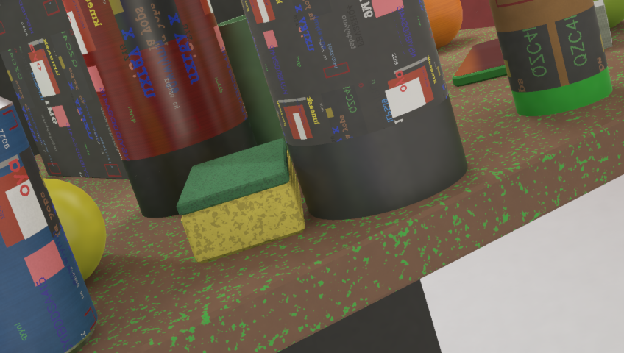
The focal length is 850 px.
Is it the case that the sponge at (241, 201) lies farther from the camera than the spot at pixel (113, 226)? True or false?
false

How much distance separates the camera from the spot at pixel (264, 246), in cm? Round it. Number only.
42

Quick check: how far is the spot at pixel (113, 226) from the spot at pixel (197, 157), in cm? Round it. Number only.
8

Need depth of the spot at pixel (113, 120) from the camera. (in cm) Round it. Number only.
54

